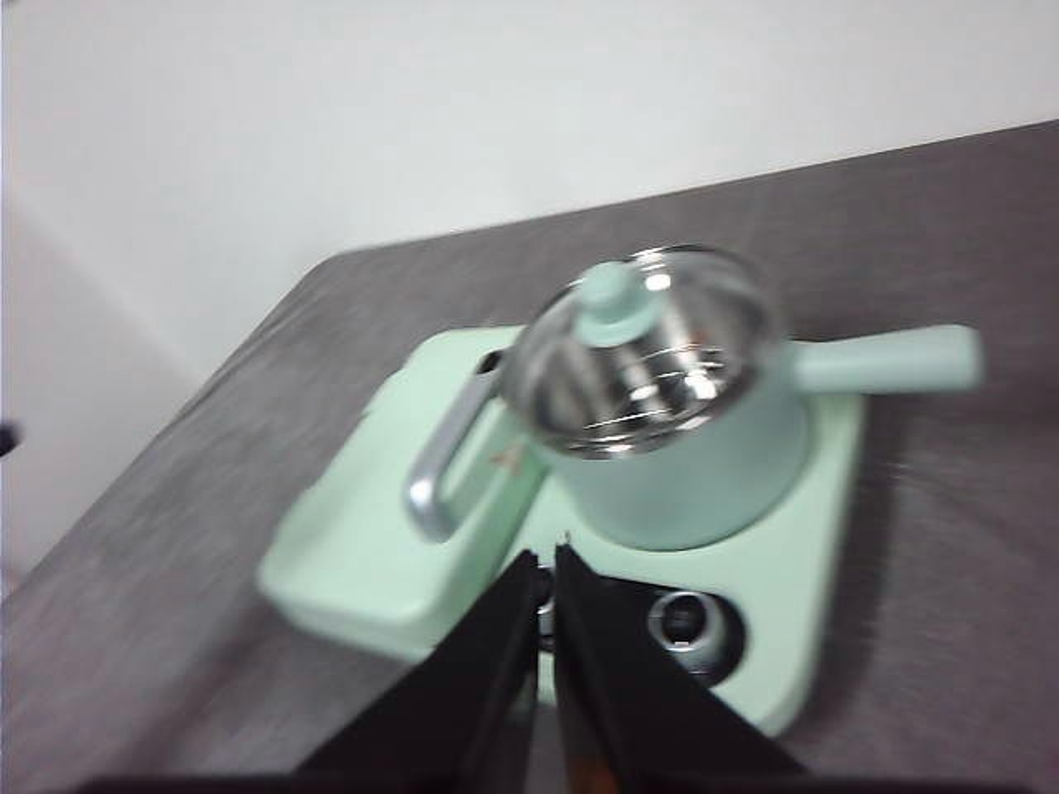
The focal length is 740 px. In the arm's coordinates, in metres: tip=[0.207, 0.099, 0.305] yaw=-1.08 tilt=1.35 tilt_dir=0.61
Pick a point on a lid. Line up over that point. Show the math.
Lid: at (641, 351)
Where the gripper would land: below the picture
Gap right in the picture: about -0.006 m
Gap up in the picture: about 0.252 m
Picture right, in the arm's axes = (cos(yaw), sin(yaw)) = (cos(-1.08), sin(-1.08)) = (0.471, -0.882)
Picture up, in the arm's axes = (-sin(yaw), cos(yaw)) = (0.882, 0.471)
Move = gap right * picture right + gap up * picture up = -0.006 * (0.471, -0.882) + 0.252 * (0.882, 0.471) = (0.219, 0.124) m
Target = tip + move = (0.207, 0.099) + (0.219, 0.124) = (0.426, 0.223) m
Distance to move = sqrt(0.219^2 + 0.124^2) = 0.252 m
Already lined up (within 0.02 m)? 0.252 >= 0.02, so no
